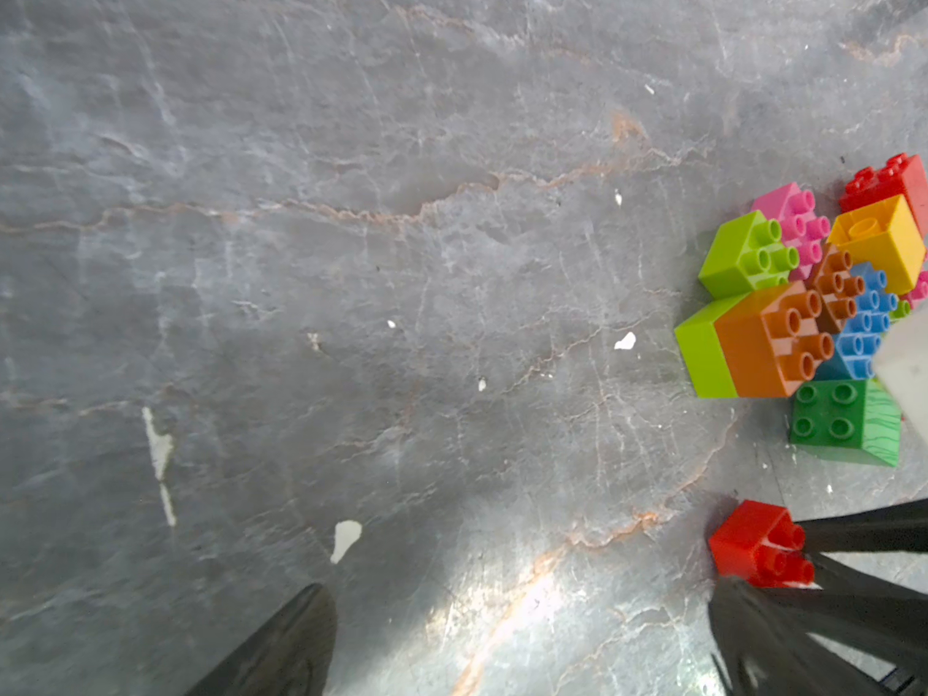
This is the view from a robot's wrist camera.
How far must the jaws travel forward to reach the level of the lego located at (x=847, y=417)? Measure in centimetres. About 10.3 centimetres.
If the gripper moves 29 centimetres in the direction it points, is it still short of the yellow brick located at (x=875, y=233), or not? No.
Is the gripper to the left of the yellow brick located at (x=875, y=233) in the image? Yes.
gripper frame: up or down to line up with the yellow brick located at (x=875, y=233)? Up.
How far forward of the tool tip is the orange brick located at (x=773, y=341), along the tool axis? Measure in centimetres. About 7.4 centimetres.
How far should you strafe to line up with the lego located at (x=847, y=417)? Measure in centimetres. 15.7 centimetres to the right.
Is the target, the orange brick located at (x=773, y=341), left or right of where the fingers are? Right.
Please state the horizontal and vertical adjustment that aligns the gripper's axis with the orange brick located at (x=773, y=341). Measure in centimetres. 9.1 centimetres to the right / 3.0 centimetres up.
